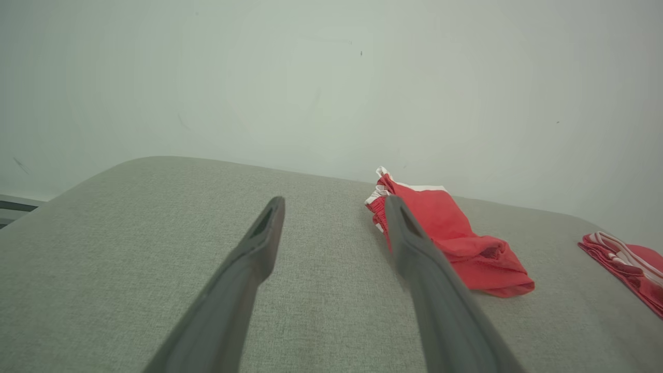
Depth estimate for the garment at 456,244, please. roughly 10.5 inches
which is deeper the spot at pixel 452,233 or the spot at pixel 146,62 the spot at pixel 146,62
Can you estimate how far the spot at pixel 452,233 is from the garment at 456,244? roughly 2.0 inches
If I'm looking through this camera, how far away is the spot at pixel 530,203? roughly 29.9 inches
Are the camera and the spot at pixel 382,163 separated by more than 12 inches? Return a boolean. true
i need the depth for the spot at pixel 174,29 roughly 21.1 inches
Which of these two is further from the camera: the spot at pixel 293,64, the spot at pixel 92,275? the spot at pixel 293,64
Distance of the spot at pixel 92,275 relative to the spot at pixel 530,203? roughly 39.3 inches
